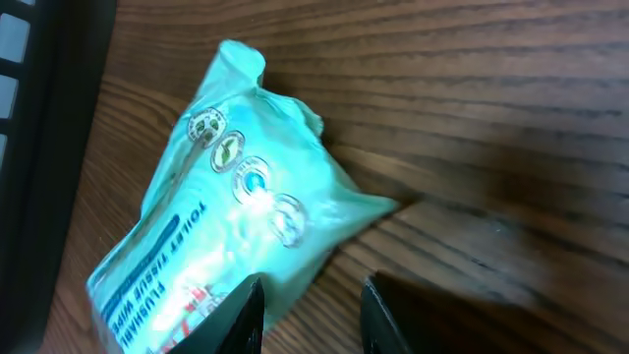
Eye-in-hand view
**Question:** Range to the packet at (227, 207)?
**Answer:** approximately 9 centimeters

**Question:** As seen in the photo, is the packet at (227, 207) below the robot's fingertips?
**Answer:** no

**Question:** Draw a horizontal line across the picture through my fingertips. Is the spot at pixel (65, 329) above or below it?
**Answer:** below

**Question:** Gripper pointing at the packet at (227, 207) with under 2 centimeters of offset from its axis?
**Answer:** no

